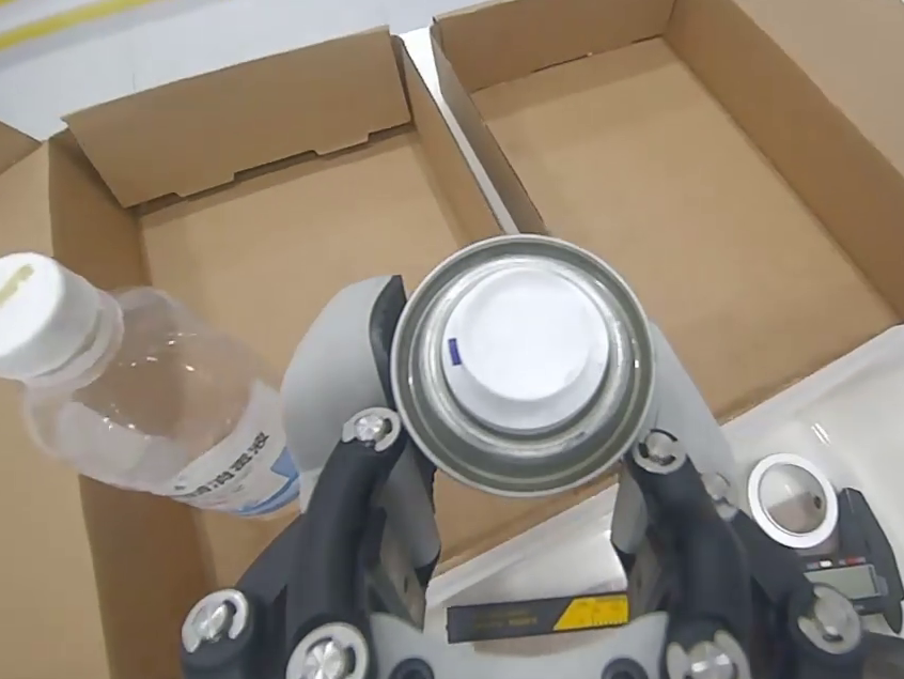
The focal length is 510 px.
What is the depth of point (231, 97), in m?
0.31
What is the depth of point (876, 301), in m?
0.34
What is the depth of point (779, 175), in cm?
37.7
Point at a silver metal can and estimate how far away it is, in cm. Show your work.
Position in the image: (520, 359)
Edge pixels: (391, 365), (655, 365)
Size in the image = 655 - 391 = 264 px
True size: about 5.1 cm
Distance from the camera = focal length * true size / size in the image = 510 * 5.1 / 264 = 9.9 cm
